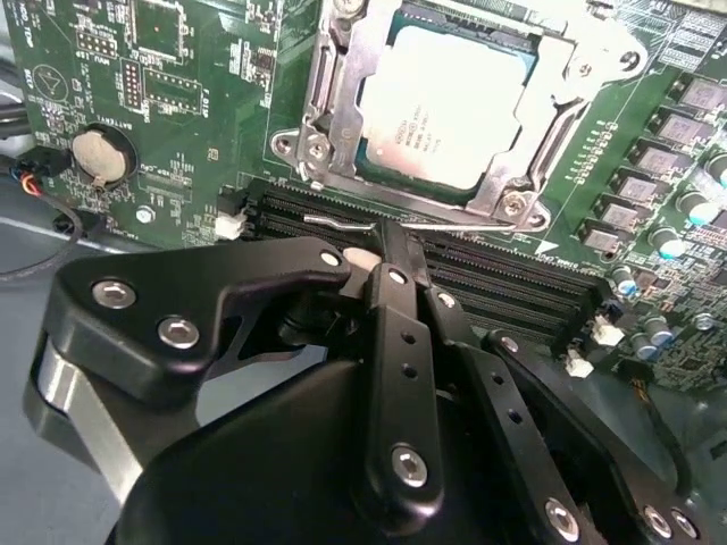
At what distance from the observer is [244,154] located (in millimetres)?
165

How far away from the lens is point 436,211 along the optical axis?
6.57 inches

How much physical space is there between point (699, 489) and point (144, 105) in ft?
0.816

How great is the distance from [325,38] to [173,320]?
9.9 cm

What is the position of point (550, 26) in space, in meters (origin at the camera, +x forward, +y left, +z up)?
(0.125, -0.053, 0.069)

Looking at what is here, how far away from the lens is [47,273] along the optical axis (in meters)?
0.175

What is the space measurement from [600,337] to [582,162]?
0.068 metres

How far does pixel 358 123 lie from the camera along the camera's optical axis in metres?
0.144

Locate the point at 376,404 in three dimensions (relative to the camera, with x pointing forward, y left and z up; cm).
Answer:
(7.1, -0.2, -2.1)

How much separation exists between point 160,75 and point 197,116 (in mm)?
17

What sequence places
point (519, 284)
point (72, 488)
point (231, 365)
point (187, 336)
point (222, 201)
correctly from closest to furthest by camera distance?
point (187, 336) → point (231, 365) → point (72, 488) → point (222, 201) → point (519, 284)

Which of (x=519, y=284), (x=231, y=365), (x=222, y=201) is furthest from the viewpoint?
(x=519, y=284)

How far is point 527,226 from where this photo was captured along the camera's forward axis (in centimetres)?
16.5

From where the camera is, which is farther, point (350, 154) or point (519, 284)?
point (519, 284)

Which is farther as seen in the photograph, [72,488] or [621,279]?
[621,279]

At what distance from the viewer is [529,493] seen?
0.067 metres

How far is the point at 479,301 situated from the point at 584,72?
93 millimetres

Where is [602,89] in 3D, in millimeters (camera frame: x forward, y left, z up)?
(135, -73, 55)

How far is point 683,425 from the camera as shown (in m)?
0.193

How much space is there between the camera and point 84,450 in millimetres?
74

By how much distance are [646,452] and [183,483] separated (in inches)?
7.37

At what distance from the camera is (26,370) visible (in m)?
0.143

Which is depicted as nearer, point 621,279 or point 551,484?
point 551,484
